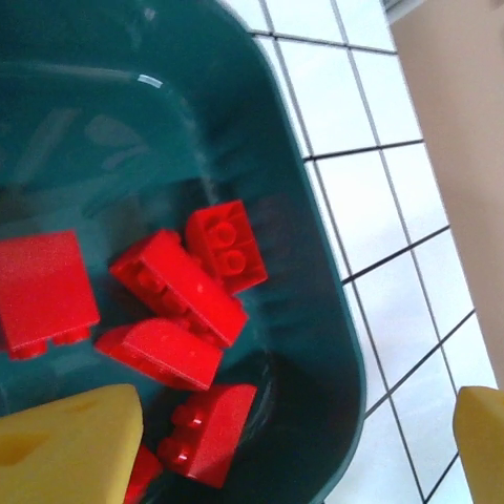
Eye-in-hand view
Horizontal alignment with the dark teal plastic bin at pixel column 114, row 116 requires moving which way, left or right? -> left
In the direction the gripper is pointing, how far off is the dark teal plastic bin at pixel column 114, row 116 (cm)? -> 15.8
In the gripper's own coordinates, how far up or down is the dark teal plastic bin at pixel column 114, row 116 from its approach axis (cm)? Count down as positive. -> -4.1
